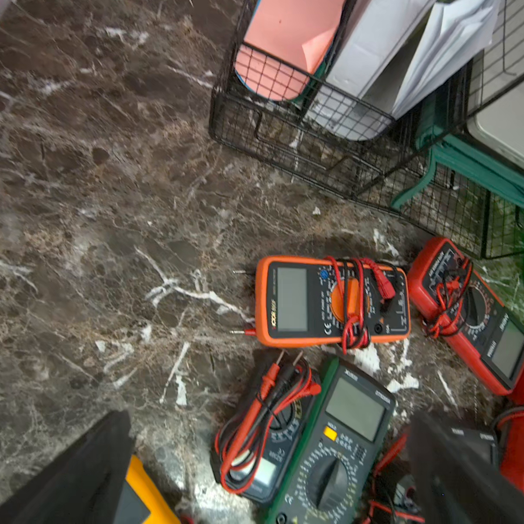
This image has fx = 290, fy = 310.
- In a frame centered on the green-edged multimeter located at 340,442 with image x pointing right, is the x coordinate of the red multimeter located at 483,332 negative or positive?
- positive
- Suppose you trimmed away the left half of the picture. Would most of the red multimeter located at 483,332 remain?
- yes
